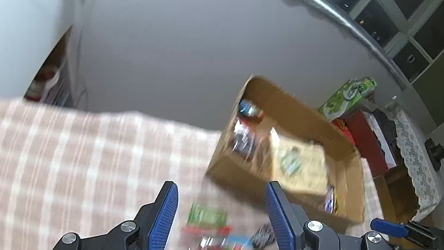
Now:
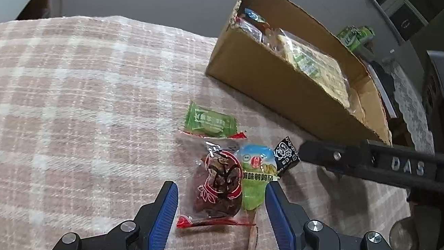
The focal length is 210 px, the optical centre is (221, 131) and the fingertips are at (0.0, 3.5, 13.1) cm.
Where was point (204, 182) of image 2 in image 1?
out of view
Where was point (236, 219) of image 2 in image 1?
out of view
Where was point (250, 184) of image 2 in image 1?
out of view
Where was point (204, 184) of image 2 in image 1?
out of view
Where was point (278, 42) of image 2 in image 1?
[267, 145]
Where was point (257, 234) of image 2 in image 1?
out of view
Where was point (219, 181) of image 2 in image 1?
out of view
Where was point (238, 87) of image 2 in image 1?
[231, 186]
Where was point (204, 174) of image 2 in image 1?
out of view
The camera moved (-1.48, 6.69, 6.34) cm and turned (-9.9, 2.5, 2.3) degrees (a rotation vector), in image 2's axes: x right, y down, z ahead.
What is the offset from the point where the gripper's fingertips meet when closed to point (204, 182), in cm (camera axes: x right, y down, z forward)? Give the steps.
In image 1: out of view, so can't triangulate
Depth by eye ≈ 12.8 cm
Right of the camera = (x - centre x) × depth / focal length = (204 - 221) × 12.8 / 210 = -1.0 cm
Down from the camera = (y - centre y) × depth / focal length = (182 - 131) × 12.8 / 210 = 3.1 cm
From the fingertips = (right, down, depth) - fingertips = (-1.0, 3.1, 12.8) - (0.0, 3.5, 13.1) = (-1.0, -0.4, -0.3) cm
Between the fingers? yes
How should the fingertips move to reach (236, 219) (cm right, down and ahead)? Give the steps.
In image 1: out of view, so can't triangulate
Depth by eye ≈ 13.9 cm
Right of the camera ≈ 1.1 cm
Down from the camera ≈ 6.2 cm
From the fingertips = (right, down, depth) - fingertips = (1.1, 6.2, 13.9) - (0.0, 3.5, 13.1) = (1.1, 2.7, 0.8) cm
Between the fingers? no
